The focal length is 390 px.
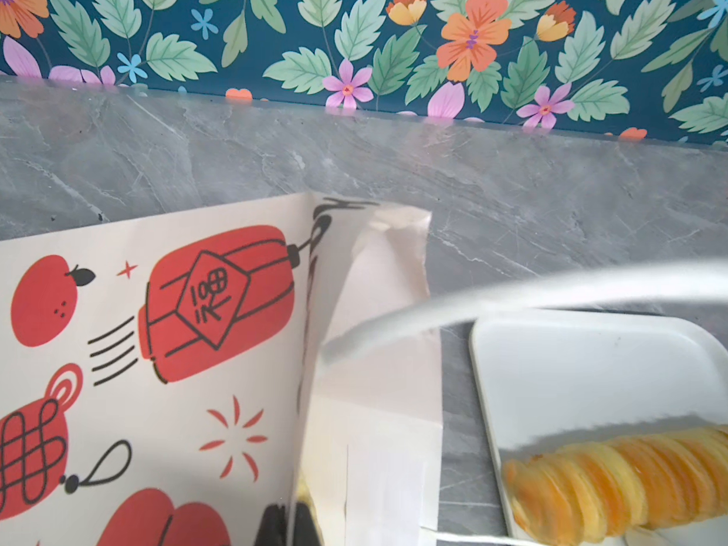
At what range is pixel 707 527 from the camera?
30.4 centimetres

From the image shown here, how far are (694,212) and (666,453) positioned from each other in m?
0.32

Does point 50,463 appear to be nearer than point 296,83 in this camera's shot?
Yes

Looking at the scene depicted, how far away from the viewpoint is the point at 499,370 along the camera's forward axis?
32.9 cm

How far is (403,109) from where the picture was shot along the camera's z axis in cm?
52.1

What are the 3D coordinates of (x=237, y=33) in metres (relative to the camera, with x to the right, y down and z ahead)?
(-0.140, -0.242, 0.426)

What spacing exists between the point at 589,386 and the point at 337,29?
0.40m

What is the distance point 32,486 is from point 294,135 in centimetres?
37.6

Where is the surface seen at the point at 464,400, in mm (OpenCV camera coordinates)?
(73, 92, 311)

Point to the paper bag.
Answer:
[54, 373]

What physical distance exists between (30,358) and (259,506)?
0.453ft

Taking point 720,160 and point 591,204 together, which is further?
point 720,160

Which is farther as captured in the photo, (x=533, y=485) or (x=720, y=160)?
(x=720, y=160)

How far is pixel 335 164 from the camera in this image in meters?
0.42

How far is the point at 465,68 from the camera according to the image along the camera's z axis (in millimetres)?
494

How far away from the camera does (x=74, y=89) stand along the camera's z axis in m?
0.40

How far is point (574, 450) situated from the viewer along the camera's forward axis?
0.28 m

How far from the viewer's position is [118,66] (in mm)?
429

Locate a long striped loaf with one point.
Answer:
[646,482]
